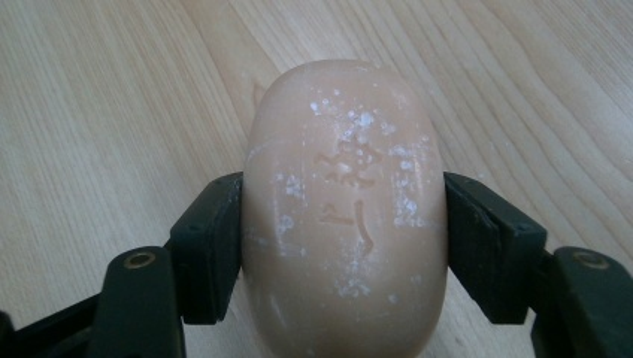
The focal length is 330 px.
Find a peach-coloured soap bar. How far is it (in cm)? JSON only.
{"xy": [344, 202], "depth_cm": 7.1}
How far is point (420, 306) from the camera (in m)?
0.070
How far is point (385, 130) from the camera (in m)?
0.075
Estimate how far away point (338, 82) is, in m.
0.079
